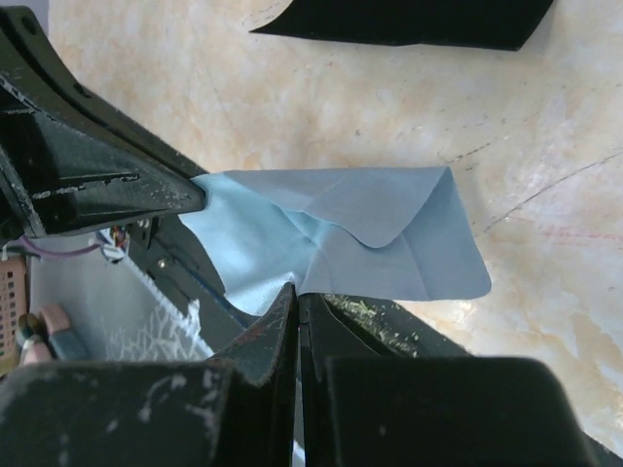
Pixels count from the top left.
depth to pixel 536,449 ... 3cm.
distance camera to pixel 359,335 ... 27cm.
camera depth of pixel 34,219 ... 18cm.
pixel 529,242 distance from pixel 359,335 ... 13cm.
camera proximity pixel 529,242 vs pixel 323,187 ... Pixel 323,187.
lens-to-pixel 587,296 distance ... 18cm.
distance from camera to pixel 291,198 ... 16cm.
